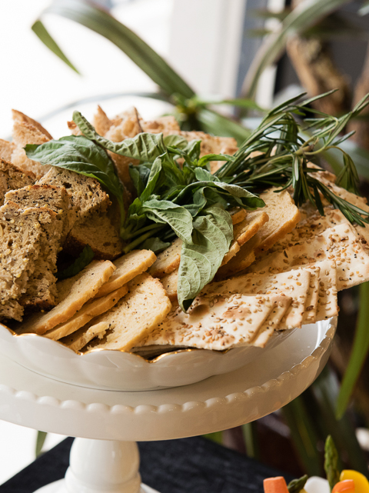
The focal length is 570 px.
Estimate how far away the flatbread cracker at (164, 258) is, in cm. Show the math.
Edge pixels: (148, 272), (182, 241)
Physical size ≈ 4.1 cm
Size in pixels = √((182 − 148)² + (272 − 241)²) = 46 px
Distance from the camera = focal length × physical size / size in pixels = 570 × 4.1 / 46 = 50.8 cm
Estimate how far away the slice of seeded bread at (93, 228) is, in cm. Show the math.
Edge pixels: (64, 244), (123, 244)
Physical size ≈ 5.3 cm
Size in pixels = 123 − 64 = 59 px
Distance from the camera = focal length × physical size / size in pixels = 570 × 5.3 / 59 = 51.2 cm
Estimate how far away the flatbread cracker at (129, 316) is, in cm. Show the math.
Edge pixels: (155, 278), (88, 351)
Physical size ≈ 7.8 cm
Size in pixels = √((155 − 88)² + (351 − 278)²) = 99 px
Distance from the camera = focal length × physical size / size in pixels = 570 × 7.8 / 99 = 44.9 cm
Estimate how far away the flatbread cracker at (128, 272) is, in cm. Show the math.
Edge pixels: (95, 295), (155, 255)
Physical size ≈ 6.0 cm
Size in pixels = √((155 − 95)² + (295 − 255)²) = 72 px
Distance from the camera = focal length × physical size / size in pixels = 570 × 6.0 / 72 = 47.5 cm
